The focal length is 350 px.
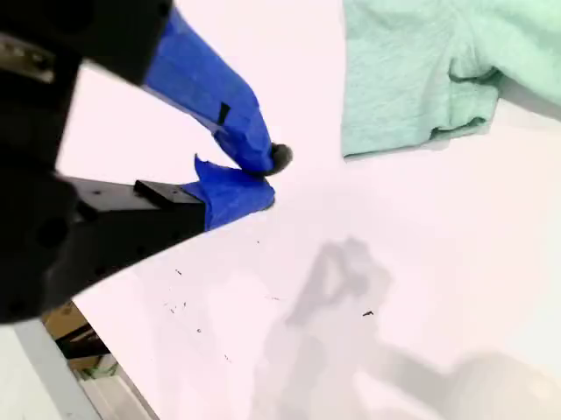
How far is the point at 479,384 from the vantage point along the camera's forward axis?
0.13 meters

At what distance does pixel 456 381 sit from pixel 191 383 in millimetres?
147

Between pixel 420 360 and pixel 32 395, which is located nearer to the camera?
pixel 420 360

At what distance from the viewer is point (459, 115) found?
0.451 feet

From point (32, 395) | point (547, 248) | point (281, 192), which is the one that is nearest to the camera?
point (547, 248)

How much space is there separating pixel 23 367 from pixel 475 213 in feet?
1.16

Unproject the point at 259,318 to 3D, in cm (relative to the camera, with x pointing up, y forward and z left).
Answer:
(-5.7, 18.8, 1.3)

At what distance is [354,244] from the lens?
163 mm

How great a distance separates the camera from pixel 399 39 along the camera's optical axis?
15.0 cm

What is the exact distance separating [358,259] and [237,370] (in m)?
0.10

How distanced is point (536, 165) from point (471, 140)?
0.081 feet

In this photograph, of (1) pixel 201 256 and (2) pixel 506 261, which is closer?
(2) pixel 506 261

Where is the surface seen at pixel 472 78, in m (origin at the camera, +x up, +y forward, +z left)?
(0.055, 0.137, -0.076)

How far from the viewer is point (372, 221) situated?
15.9 centimetres

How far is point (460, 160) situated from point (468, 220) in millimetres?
25

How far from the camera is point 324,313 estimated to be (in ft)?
0.56

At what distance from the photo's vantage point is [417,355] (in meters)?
0.15

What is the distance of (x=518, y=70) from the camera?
0.399 ft

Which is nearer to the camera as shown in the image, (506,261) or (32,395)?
(506,261)

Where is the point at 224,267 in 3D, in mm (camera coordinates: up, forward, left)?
(-31, 202, 34)

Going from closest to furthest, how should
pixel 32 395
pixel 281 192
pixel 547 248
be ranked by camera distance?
pixel 547 248 < pixel 281 192 < pixel 32 395

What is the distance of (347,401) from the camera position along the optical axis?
0.529ft

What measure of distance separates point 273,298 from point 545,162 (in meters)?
0.13
